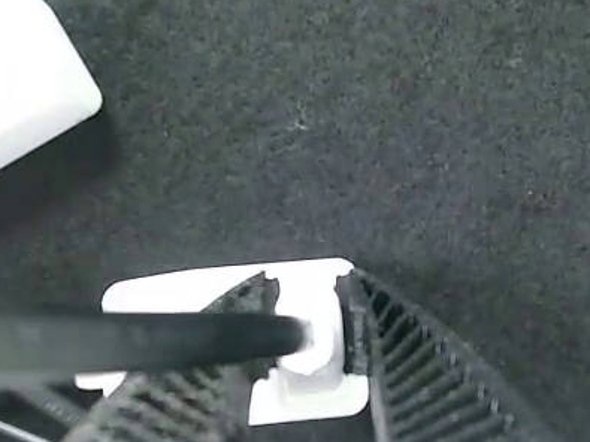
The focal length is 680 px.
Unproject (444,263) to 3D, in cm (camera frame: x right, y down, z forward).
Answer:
(3.2, 0.9, 14.2)

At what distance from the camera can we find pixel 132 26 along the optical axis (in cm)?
15.3

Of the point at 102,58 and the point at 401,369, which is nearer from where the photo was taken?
the point at 401,369

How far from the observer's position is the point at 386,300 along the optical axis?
0.122 meters

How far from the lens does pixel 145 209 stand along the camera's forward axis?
0.488 feet

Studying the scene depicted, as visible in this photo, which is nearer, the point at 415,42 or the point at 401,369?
the point at 401,369

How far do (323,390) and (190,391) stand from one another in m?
0.035

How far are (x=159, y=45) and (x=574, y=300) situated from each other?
0.105m

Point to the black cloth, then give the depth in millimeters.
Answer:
(562,84), 143 millimeters

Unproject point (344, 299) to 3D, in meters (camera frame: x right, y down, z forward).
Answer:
(0.009, 0.014, 0.124)

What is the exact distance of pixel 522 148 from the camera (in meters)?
0.143

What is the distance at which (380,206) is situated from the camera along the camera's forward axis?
0.474 ft

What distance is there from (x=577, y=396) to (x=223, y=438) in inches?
3.28

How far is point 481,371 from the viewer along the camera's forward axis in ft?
0.324

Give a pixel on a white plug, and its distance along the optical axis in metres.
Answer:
[311, 363], 0.120 metres

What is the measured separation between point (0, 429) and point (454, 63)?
0.122 metres

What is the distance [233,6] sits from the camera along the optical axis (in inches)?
5.94

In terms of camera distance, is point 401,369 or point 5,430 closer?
point 401,369

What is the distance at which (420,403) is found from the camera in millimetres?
94
